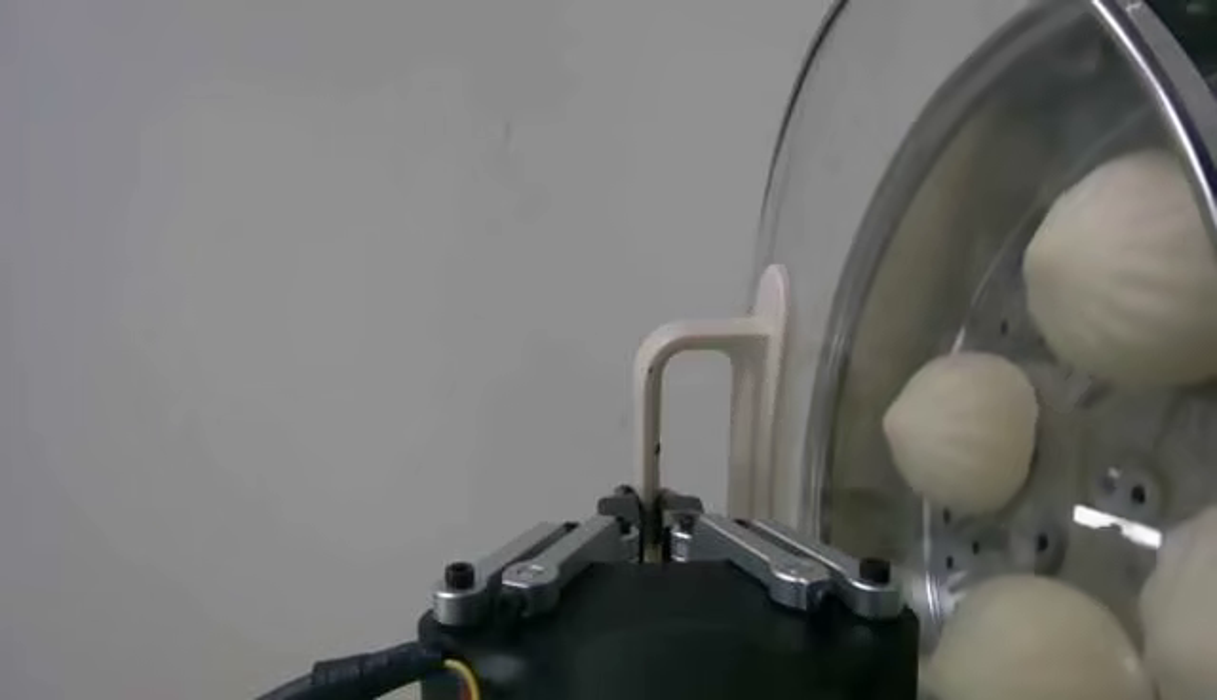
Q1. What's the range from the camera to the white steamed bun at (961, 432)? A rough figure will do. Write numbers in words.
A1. two hundred seventy-six millimetres

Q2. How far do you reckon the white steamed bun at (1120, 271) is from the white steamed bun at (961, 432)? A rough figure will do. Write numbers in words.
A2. ninety-nine millimetres

